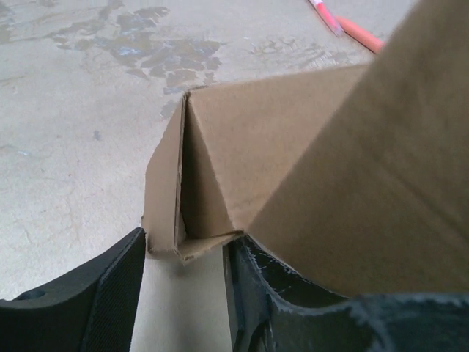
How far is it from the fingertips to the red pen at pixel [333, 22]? about 306 mm
